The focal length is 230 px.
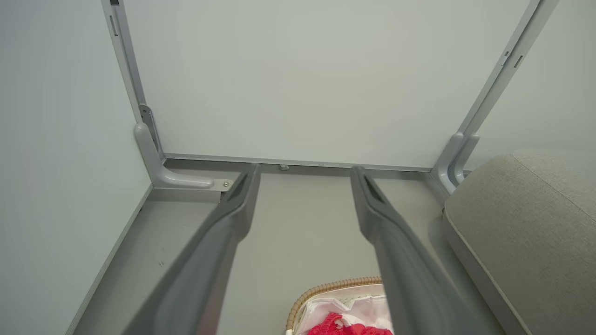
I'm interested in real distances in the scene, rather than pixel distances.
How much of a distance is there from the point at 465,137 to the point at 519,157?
0.29 metres

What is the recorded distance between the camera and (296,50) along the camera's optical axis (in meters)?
0.52

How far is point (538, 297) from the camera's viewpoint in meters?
0.35

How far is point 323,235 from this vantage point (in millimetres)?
594

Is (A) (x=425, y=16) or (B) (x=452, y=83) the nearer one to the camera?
(A) (x=425, y=16)

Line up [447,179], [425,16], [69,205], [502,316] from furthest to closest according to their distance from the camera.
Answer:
[447,179], [425,16], [502,316], [69,205]

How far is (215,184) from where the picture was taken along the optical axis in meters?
0.59

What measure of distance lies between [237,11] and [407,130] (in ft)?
1.80

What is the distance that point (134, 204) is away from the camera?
1.556 feet

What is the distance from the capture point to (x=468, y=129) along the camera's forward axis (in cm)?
70.7

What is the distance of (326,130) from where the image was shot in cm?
65.0

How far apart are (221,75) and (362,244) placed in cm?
54.6

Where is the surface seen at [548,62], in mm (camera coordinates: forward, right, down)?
(588, 697, -274)

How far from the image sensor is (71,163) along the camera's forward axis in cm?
30.7

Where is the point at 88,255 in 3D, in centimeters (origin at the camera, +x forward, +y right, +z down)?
(34.8, -33.4, 15.3)

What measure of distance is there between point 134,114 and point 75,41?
0.572 feet

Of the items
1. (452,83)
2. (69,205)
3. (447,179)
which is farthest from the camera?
(447,179)

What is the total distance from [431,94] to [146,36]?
0.71 meters

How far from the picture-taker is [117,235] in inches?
16.56

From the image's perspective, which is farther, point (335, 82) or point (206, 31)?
point (335, 82)

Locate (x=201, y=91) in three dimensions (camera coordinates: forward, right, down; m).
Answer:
(0.546, -0.232, -0.166)

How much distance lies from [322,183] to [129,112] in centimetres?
54.5
